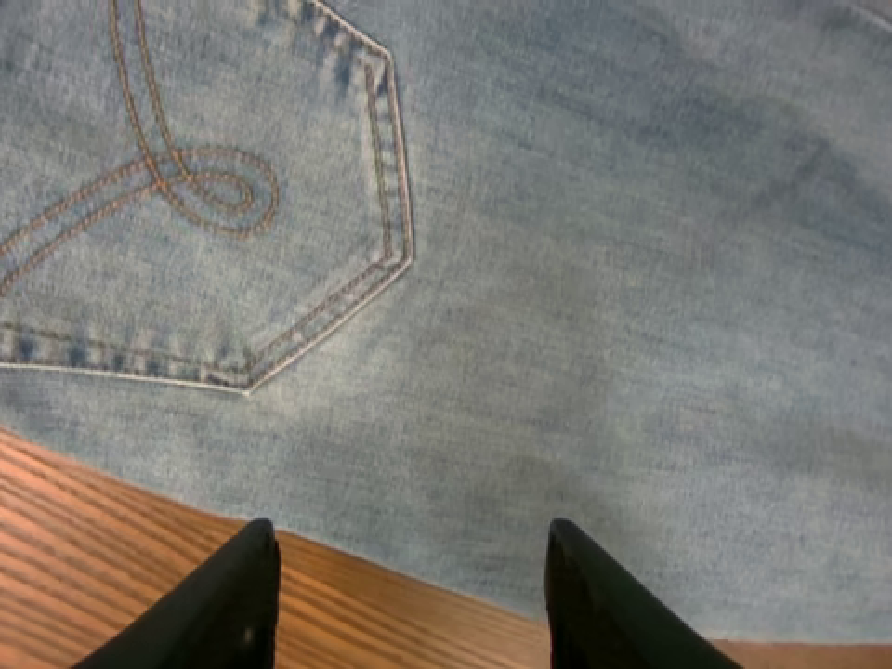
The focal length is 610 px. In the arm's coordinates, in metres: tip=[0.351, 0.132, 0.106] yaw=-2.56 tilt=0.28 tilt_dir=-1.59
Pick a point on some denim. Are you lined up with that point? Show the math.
Denim: at (430, 272)
Spot straight below the gripper: (360, 358)
Gap right in the image ~ 0.024 m
Gap up in the image ~ 0.029 m
Image right, in the arm's axes = (cos(yaw), sin(yaw)) = (cos(-2.56), sin(-2.56)) = (-0.836, -0.549)
Image up, in the arm's axes = (-sin(yaw), cos(yaw)) = (0.549, -0.836)
Move = gap right * image right + gap up * image up = 0.024 * (-0.836, -0.549) + 0.029 * (0.549, -0.836) = (-0.004, -0.037) m
New position = tip + move = (0.351, 0.132) + (-0.004, -0.037) = (0.347, 0.095) m
Length of the move = sqrt((-0.004)**2 + (-0.037)**2) = 0.037 m
Lined up (within 0.02 m)? 0.037 >= 0.02, so no
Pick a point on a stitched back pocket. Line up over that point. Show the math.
Stitched back pocket: at (125, 214)
Spot straight below the gripper: (360, 358)
Gap right in the image ~ -0.072 m
Gap up in the image ~ 0.049 m
Image right, in the arm's axes = (cos(yaw), sin(yaw)) = (cos(-2.56), sin(-2.56)) = (-0.836, -0.549)
Image up, in the arm's axes = (-sin(yaw), cos(yaw)) = (0.549, -0.836)
Move = gap right * image right + gap up * image up = -0.072 * (-0.836, -0.549) + 0.049 * (0.549, -0.836) = (0.087, -0.001) m
New position = tip + move = (0.351, 0.132) + (0.087, -0.001) = (0.438, 0.131) m
Length of the move = sqrt(0.087**2 + (-0.001)**2) = 0.087 m
Lined up to begin with (within 0.02 m)? 0.087 >= 0.02, so no
